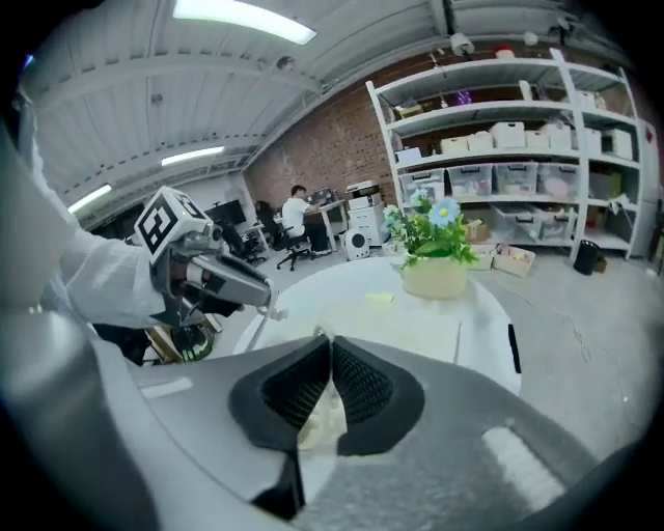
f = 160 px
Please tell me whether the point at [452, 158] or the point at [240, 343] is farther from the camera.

the point at [452, 158]

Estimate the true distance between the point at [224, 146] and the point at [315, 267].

~2914 mm

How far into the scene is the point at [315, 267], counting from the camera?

~2222 mm

